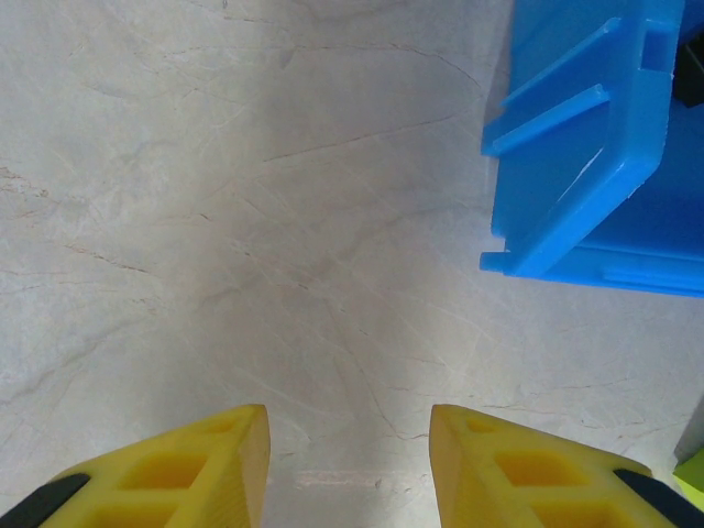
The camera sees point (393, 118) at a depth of 8.7 inches.
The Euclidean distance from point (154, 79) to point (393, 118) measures 4.7 inches.
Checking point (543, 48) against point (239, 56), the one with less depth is point (543, 48).
